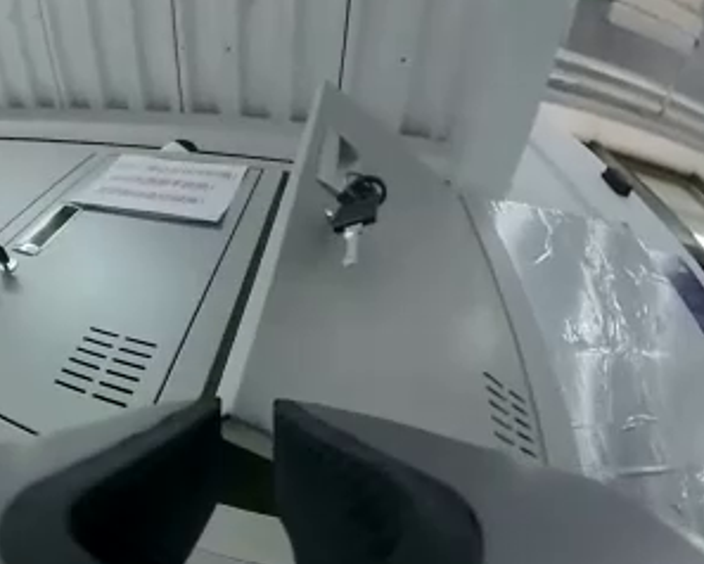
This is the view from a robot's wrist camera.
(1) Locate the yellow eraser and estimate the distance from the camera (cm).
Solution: not visible
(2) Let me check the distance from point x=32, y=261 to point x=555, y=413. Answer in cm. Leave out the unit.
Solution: 51.8
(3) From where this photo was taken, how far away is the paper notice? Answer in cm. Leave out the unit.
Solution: 41.4
